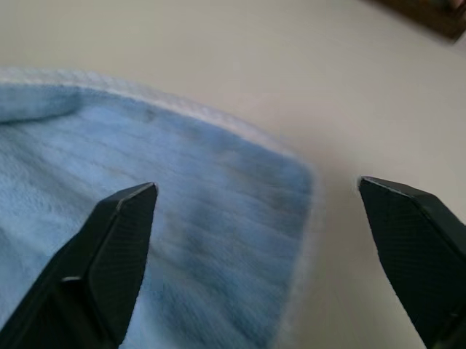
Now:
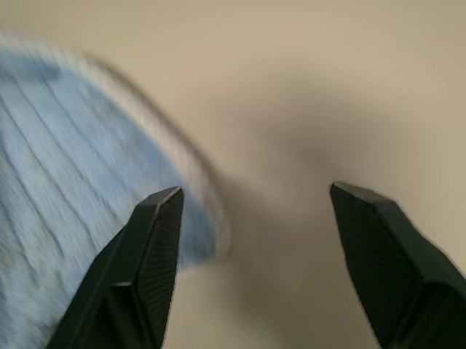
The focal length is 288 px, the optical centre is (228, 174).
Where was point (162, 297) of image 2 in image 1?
on the gripper
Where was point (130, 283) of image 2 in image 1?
on the gripper
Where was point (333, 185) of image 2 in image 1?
on the gripper
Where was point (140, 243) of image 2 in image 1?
on the gripper
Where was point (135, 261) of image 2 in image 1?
on the gripper
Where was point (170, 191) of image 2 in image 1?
on the gripper
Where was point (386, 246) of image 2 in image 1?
on the gripper
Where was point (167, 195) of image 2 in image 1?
on the gripper
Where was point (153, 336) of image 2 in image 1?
on the gripper
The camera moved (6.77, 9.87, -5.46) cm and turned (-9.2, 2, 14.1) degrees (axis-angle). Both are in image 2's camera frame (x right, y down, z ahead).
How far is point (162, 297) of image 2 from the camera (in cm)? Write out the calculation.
Match in image 1: it moves with the camera, so can't triangulate
Estimated depth ≈ 7.1 cm
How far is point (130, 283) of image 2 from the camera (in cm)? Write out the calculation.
Match in image 1: it moves with the camera, so can't triangulate
Estimated depth ≈ 5.7 cm
